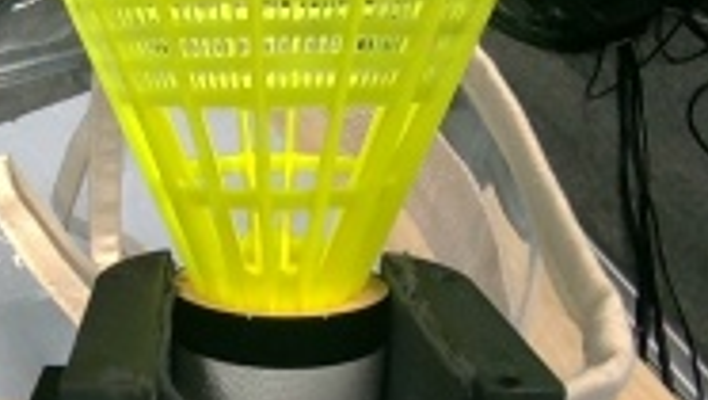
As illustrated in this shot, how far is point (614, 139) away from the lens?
4.892 ft

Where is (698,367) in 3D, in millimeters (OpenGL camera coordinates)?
(466, -235, -1220)

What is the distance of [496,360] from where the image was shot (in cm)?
8.1

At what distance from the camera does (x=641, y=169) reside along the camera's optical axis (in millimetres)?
1451

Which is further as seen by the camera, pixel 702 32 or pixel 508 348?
pixel 702 32

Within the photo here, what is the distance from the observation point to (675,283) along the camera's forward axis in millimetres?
1328

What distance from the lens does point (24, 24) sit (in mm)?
235

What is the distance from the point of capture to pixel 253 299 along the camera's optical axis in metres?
0.087

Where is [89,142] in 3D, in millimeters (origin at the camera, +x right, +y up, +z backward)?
(-89, 19, -269)

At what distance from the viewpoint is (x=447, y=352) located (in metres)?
0.082

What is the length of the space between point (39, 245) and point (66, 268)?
0.035ft

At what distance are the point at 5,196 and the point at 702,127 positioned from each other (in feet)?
4.916

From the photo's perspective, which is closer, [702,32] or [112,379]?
[112,379]

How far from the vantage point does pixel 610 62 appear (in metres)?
1.608

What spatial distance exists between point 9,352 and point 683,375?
1090 mm

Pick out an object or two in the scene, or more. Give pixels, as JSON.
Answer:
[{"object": "yellow plastic shuttlecock", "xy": [279, 62]}]

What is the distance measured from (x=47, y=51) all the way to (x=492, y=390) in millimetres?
206
